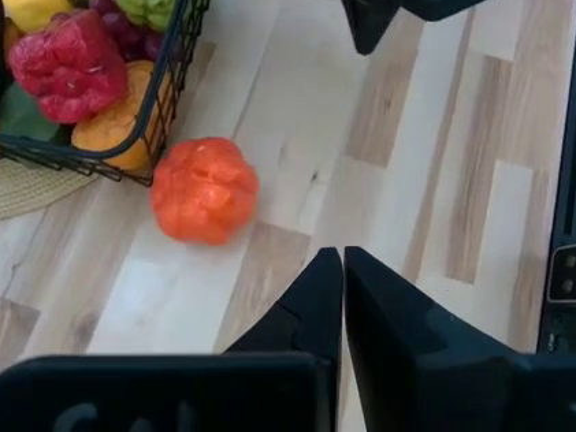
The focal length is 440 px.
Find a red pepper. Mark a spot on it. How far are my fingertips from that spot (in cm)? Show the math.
Where the fingertips would meet: pixel (340, 267), depth ~ 11.0 cm
Red pepper: pixel (66, 62), depth ~ 27.6 cm
Forward = object depth - fingertip depth = 27.6 - 11.0 = 16.6 cm
Right of the fingertips ~ -15.7 cm
Down from the fingertips ~ -10.0 cm
Straight-line distance = sqrt(forward**2 + right**2 + down**2) = sqrt(16.6**2 + (-15.7)**2 + (-10.0)**2) = 24.9 cm
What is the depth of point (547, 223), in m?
0.36
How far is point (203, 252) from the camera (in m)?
0.35
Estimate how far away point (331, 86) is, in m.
0.40
